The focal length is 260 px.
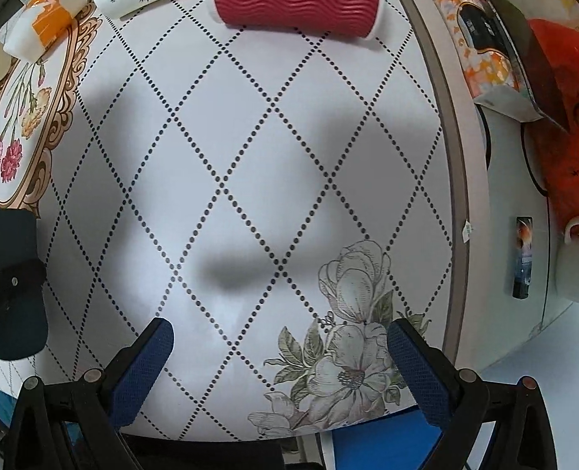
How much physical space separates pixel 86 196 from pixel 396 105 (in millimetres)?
266

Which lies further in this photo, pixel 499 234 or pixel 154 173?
pixel 499 234

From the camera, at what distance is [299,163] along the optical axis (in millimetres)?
175

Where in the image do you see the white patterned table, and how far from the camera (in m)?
[261,151], 0.173 m

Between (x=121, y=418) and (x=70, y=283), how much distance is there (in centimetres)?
18.5

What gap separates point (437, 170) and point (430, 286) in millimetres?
96

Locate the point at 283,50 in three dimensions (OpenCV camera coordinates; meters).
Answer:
(-0.003, -0.150, 0.169)

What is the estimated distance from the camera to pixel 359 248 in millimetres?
181

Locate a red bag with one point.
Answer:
(569,129)

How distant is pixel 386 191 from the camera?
0.180m

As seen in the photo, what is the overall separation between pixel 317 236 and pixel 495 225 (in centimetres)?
18.4

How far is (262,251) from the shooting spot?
0.176 metres

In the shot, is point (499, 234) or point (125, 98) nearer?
point (125, 98)

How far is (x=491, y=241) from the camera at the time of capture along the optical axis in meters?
0.193

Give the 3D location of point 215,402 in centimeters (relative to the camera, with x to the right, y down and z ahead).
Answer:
(-6.2, 14.2, 17.8)

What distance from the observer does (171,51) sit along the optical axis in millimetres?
162

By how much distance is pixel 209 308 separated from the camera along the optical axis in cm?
17.5

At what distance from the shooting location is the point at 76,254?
165 mm
